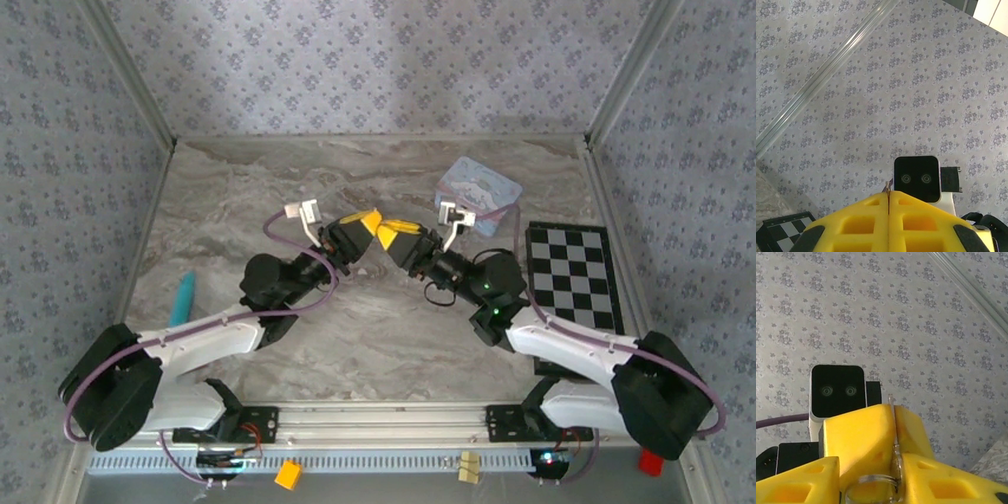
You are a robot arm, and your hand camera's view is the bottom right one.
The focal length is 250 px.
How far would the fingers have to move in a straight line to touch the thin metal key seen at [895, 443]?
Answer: The fingertips are 0.5 in from the thin metal key seen at [895, 443].
